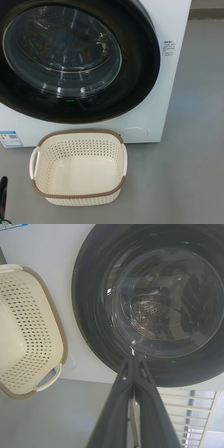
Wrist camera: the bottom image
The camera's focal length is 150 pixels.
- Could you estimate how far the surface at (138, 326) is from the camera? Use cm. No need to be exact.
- Depth: 43cm.
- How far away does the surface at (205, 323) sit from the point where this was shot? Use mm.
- It's roughly 359mm from the lens.
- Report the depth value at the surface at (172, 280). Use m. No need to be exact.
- I'd estimate 0.34m.
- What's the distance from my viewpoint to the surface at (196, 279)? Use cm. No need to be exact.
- Roughly 32cm.
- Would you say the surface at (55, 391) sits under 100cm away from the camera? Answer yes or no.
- Yes.
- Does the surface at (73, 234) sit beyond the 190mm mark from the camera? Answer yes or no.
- Yes.
